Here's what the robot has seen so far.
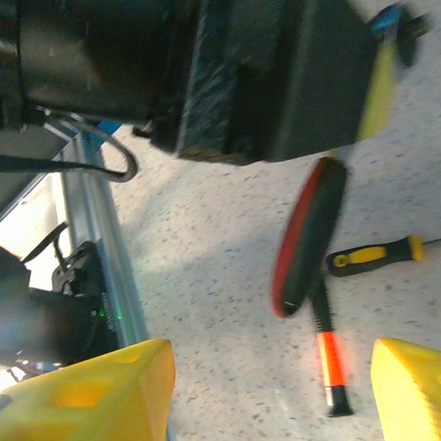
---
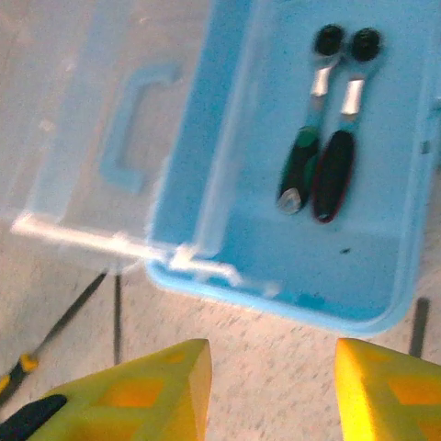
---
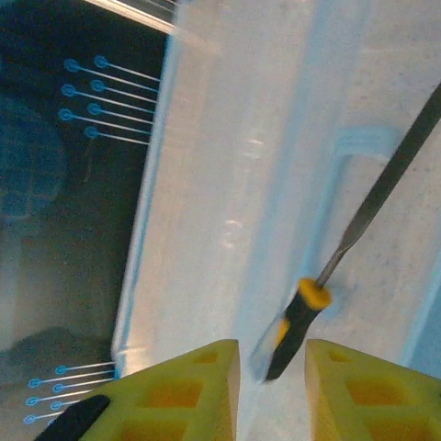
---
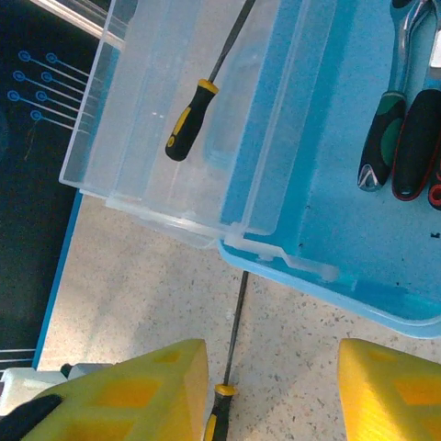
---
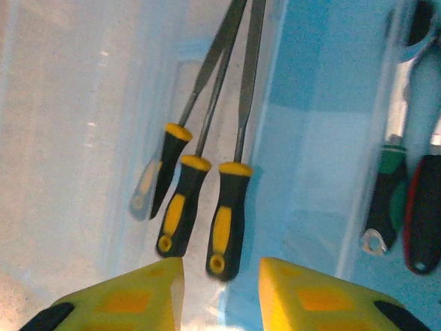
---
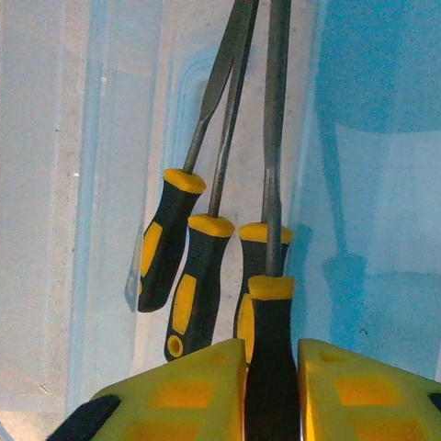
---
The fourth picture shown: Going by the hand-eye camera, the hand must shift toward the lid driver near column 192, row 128 up.
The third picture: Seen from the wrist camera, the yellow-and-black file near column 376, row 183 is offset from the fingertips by four centimetres to the right.
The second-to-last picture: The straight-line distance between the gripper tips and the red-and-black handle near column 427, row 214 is thirteen centimetres.
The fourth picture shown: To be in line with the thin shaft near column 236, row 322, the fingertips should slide three centimetres to the left.
